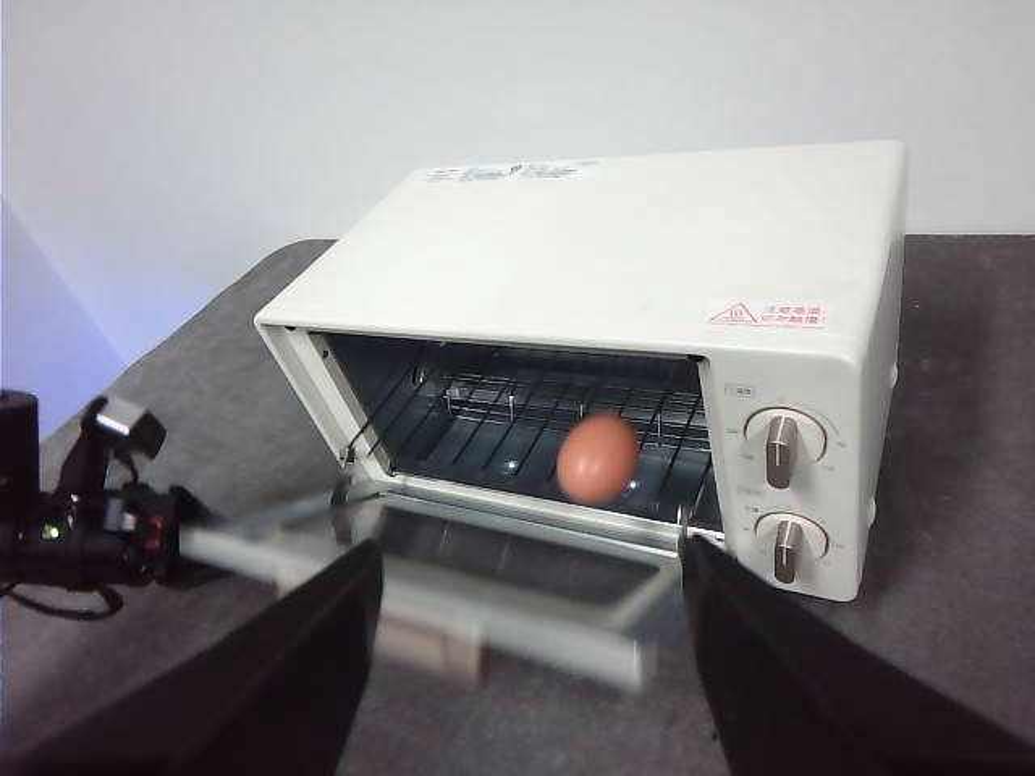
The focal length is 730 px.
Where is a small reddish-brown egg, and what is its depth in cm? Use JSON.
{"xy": [597, 458], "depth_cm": 44.0}
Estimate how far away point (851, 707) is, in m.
0.072
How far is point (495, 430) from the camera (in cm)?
61.3
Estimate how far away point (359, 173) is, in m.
0.908
